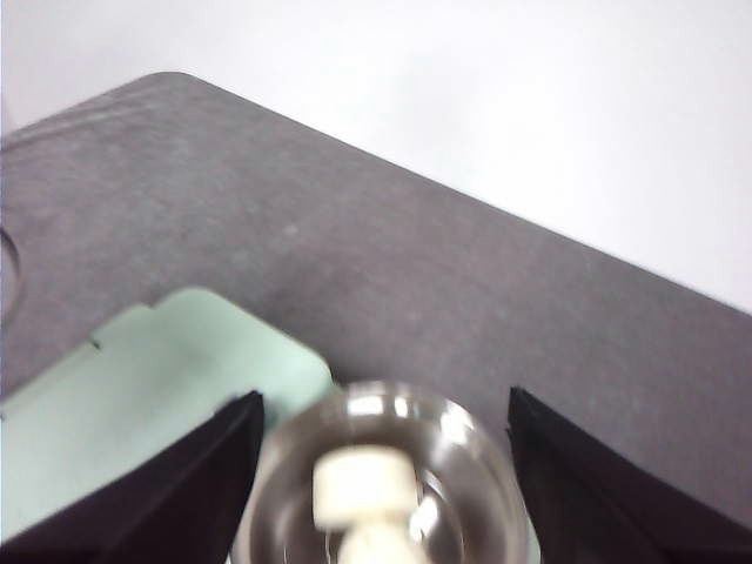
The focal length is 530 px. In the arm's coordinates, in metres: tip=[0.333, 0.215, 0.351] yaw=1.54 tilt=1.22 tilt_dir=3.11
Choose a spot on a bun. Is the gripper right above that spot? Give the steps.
Bun: at (363, 489)
Spot straight below the gripper: below the image
Error right in the image ≈ -0.009 m
Error up in the image ≈ 0.074 m
Image right, in the arm's axes = (cos(yaw), sin(yaw)) = (cos(1.54), sin(1.54)) = (0.031, 1.000)
Image up, in the arm's axes = (-sin(yaw), cos(yaw)) = (-1.000, 0.031)
Move = error right × image right + error up × image up = -0.009 × (0.031, 1.000) + 0.074 × (-1.000, 0.031) = (-0.074, -0.007) m
New position = tip + move = (0.333, 0.215) + (-0.074, -0.007) = (0.259, 0.208) m
Distance to move = √((-0.074)² + (-0.007)²) = 0.074 m
Lined up (within 0.02 m)? 0.074 ≥ 0.02, so no
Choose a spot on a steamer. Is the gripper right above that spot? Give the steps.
Steamer: at (272, 489)
Spot straight below the gripper: below the image
Error right in the image ≈ -0.060 m
Error up in the image ≈ 0.073 m
Image right, in the arm's axes = (cos(yaw), sin(yaw)) = (cos(1.54), sin(1.54)) = (0.031, 1.000)
Image up, in the arm's axes = (-sin(yaw), cos(yaw)) = (-1.000, 0.031)
Move = error right × image right + error up × image up = -0.060 × (0.031, 1.000) + 0.073 × (-1.000, 0.031) = (-0.075, -0.058) m
New position = tip + move = (0.333, 0.215) + (-0.075, -0.058) = (0.258, 0.157) m
Distance to move = √((-0.075)² + (-0.058)²) = 0.095 m
Lined up (within 0.02 m)? 0.095 ≥ 0.02, so no
